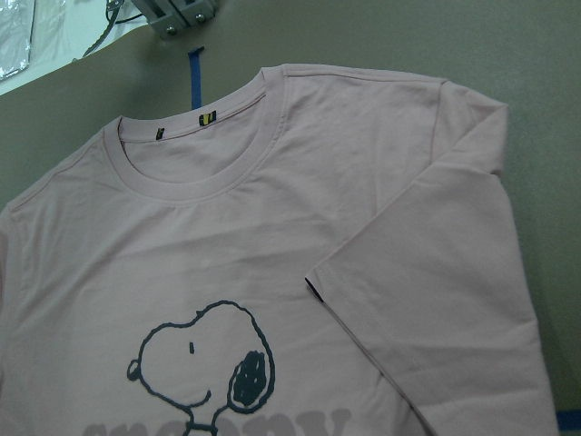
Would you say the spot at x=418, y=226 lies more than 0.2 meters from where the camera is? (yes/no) Yes.
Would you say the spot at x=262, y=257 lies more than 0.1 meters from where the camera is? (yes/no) Yes.
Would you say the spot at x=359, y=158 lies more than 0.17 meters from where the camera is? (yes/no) Yes.
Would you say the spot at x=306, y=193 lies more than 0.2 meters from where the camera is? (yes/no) Yes.
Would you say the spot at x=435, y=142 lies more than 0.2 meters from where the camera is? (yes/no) Yes.
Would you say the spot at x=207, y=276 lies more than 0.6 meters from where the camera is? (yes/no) No.
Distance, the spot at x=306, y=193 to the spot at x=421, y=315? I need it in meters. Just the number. 0.118
